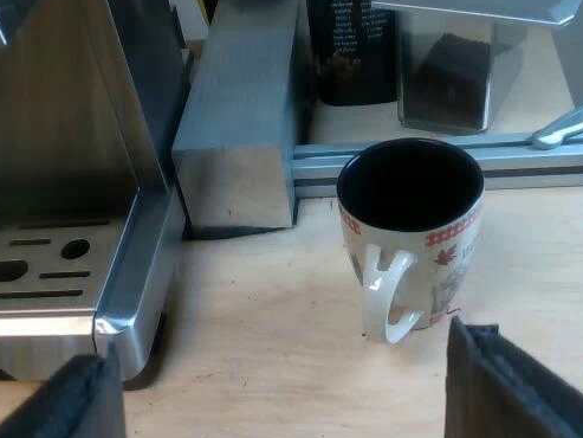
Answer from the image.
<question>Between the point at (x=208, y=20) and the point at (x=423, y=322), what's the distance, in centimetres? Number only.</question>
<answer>42.2</answer>
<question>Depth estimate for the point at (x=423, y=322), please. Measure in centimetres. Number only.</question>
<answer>45.1</answer>
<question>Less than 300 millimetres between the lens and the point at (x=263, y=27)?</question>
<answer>No.</answer>
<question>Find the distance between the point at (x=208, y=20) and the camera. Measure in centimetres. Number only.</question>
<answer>73.5</answer>
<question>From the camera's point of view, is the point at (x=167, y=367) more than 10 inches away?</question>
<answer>Yes.</answer>
